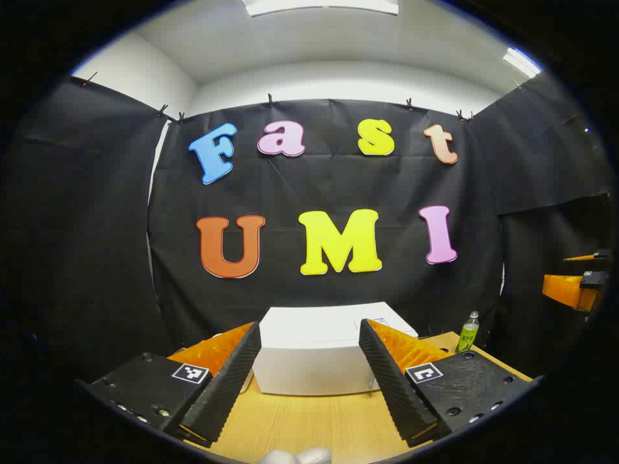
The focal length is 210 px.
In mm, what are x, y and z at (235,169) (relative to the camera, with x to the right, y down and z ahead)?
(-328, -314, 837)

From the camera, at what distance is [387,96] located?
34.74 inches

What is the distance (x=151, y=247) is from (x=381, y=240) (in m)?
1.01

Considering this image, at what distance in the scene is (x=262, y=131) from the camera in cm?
85.7

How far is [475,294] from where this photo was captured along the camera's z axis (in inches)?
26.59

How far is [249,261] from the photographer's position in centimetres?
79.8

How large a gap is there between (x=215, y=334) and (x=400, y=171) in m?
1.19

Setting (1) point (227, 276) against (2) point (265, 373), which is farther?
(1) point (227, 276)

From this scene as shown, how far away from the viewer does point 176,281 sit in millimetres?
731

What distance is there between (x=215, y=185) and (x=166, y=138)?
0.49 metres

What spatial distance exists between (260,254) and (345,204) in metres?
0.42

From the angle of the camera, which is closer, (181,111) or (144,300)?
(144,300)

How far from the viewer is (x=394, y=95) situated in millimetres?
882

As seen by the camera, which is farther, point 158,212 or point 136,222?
point 158,212

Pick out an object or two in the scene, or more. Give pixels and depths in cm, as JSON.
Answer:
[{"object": "green bottle", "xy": [468, 332], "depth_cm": 42.2}]

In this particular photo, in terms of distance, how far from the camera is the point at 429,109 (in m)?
0.85

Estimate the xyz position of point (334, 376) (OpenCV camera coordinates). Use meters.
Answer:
(0.057, 0.378, 0.362)

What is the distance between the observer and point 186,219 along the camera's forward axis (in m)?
0.79
